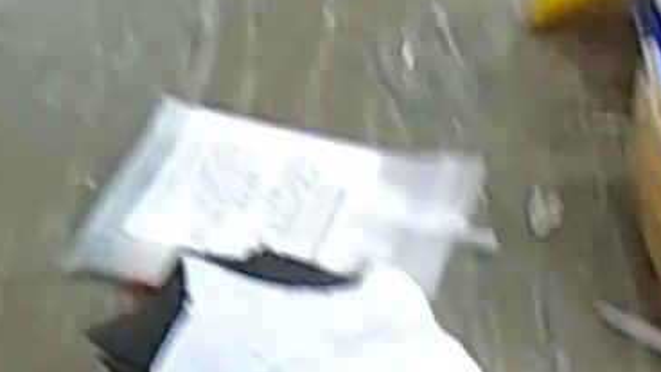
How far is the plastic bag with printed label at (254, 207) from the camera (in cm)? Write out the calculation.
Edge pixels: (105, 185), (496, 248)
Physical span ≈ 19.2 cm
Apparent span = √((496 - 105)² + (248 - 185)²) = 396 px
Focal length ≈ 1170 px
Depth = focal length × physical span / apparent span = 1170 × 19.2 / 396 = 56.7 cm
